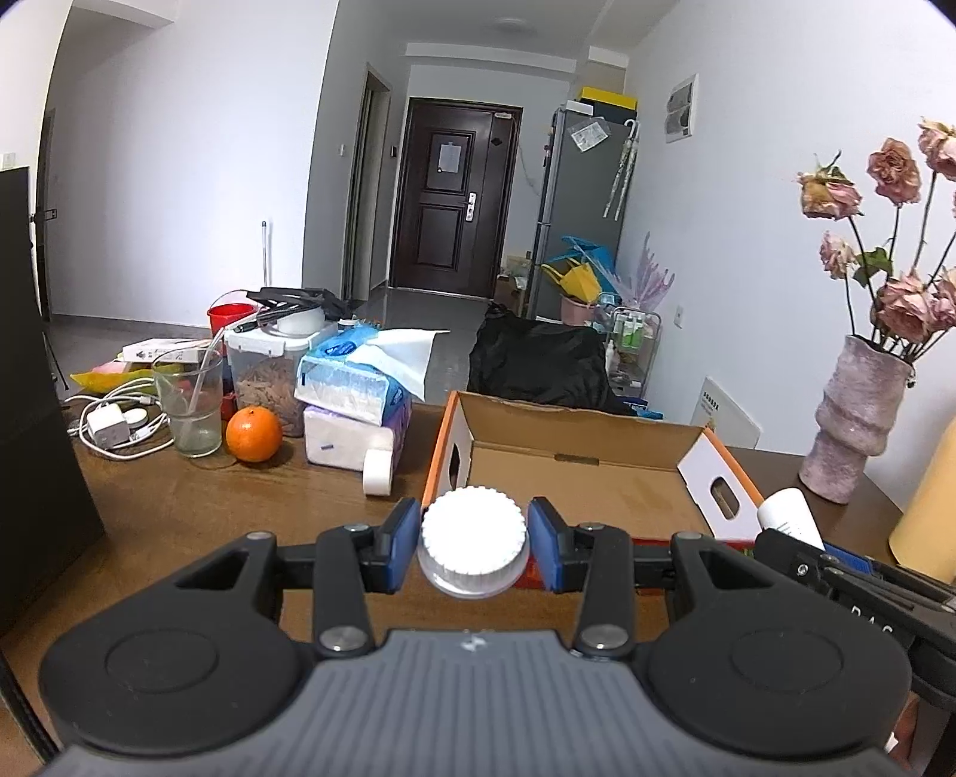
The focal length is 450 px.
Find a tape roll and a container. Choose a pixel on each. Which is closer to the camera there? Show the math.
Tape roll: pixel (376, 470), depth ≈ 42.1 cm
Container: pixel (263, 357), depth ≈ 46.7 cm
Comparison: 42.1 < 46.7
Closer: tape roll
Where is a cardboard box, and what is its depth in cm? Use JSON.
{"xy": [652, 479], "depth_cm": 53.3}
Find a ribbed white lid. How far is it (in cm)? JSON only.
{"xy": [472, 548], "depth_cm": 13.8}
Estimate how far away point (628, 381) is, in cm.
210.7
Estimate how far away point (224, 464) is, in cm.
43.9
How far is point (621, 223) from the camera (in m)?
2.79
